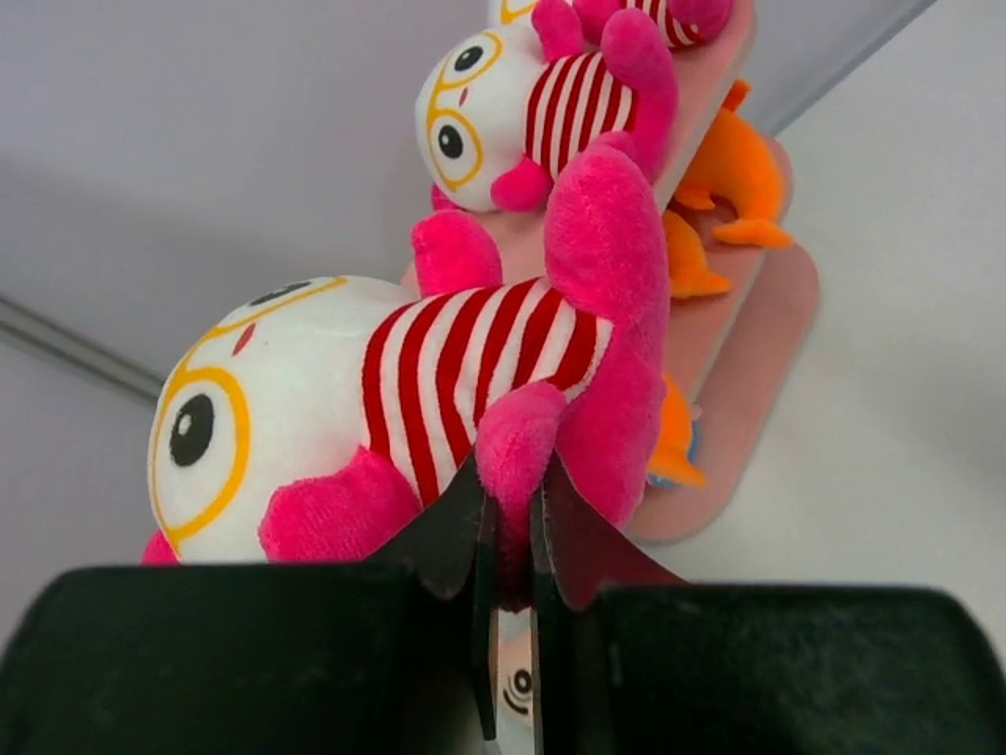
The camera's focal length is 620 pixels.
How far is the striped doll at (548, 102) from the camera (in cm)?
40.9
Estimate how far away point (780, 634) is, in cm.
3.2
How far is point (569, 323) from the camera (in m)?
0.153
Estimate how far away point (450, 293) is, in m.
0.192
